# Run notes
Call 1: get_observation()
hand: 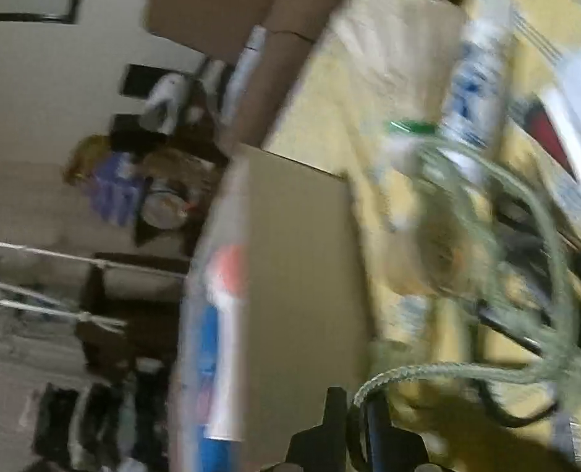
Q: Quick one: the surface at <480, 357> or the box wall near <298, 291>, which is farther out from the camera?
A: the box wall near <298, 291>
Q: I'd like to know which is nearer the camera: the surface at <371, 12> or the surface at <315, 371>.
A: the surface at <315, 371>
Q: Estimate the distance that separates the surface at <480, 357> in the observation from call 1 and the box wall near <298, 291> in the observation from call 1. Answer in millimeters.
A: 90 mm
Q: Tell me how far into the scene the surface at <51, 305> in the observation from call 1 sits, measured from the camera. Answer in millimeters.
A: 1113 mm
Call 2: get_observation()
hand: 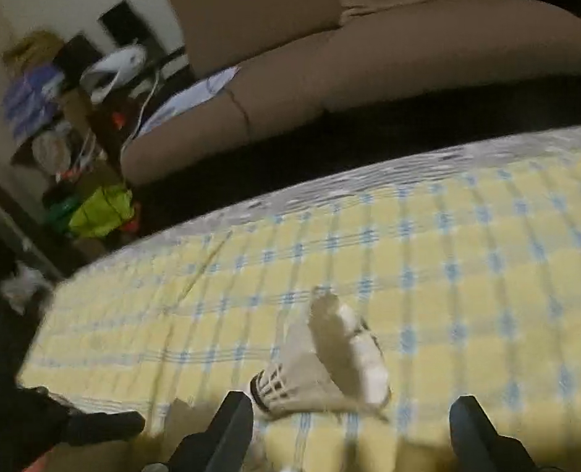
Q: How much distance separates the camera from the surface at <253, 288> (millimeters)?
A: 299 mm
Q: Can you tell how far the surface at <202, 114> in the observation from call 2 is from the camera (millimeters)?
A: 882 mm
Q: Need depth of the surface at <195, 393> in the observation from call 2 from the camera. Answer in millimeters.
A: 248 mm
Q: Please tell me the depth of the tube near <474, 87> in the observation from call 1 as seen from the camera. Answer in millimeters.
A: 139 mm
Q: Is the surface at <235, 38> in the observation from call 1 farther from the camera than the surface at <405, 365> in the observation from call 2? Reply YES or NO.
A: YES
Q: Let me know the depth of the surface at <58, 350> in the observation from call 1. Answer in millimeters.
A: 1350 mm
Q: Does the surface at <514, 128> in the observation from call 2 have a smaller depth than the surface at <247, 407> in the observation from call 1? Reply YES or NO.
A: NO
